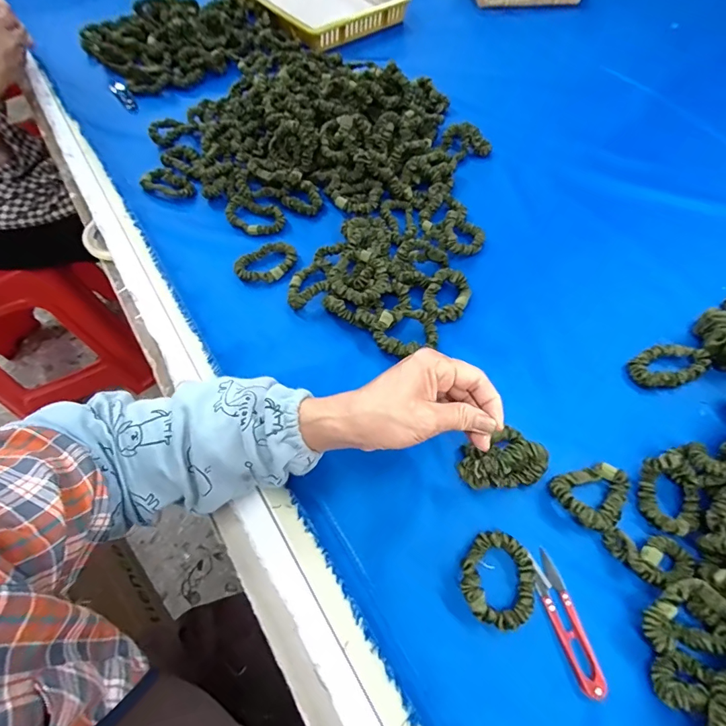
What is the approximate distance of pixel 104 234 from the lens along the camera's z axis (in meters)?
0.576

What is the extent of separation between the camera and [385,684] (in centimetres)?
30.9

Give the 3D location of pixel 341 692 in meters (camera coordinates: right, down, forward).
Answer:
(-0.015, 0.241, 0.304)

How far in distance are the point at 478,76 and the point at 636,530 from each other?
0.853 meters

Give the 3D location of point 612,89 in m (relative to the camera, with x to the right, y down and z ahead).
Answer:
(0.485, -0.530, 0.808)

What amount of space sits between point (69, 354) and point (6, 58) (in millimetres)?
962

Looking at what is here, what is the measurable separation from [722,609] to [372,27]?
3.644ft

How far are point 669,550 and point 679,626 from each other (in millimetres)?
56

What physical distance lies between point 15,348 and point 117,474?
1.613 m

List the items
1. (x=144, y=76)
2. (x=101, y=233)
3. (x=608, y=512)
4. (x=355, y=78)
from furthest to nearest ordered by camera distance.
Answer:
(x=144, y=76)
(x=355, y=78)
(x=101, y=233)
(x=608, y=512)

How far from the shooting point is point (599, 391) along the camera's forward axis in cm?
48.0

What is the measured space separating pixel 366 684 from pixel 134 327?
443mm

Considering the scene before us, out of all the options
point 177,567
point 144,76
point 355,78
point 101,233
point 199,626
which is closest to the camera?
point 199,626

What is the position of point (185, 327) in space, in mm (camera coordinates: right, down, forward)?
(-206, -41, 483)

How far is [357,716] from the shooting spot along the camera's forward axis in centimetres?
29.8

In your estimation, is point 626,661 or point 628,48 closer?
point 626,661

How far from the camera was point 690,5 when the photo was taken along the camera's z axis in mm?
991

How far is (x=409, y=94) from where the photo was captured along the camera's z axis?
2.249 ft

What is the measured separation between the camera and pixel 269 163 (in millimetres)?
615

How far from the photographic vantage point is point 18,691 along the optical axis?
0.563ft

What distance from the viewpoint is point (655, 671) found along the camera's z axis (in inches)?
12.34

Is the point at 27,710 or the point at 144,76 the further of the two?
the point at 144,76

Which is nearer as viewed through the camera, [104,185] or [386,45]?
[104,185]
